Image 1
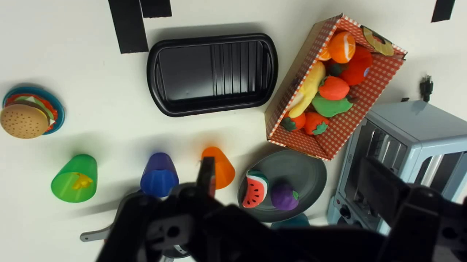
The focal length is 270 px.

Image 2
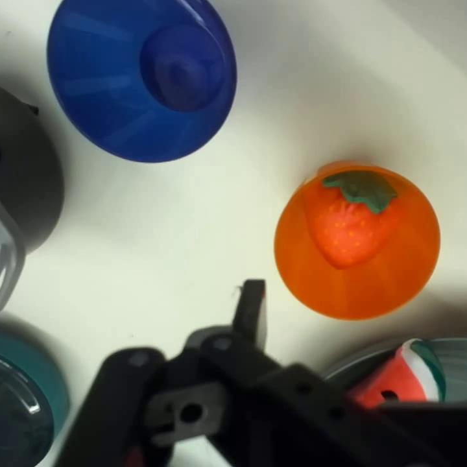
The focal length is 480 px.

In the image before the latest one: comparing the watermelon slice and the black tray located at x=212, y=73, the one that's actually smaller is the watermelon slice.
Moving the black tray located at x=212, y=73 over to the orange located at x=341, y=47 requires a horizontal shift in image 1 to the right.
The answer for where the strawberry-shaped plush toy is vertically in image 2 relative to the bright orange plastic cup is up.
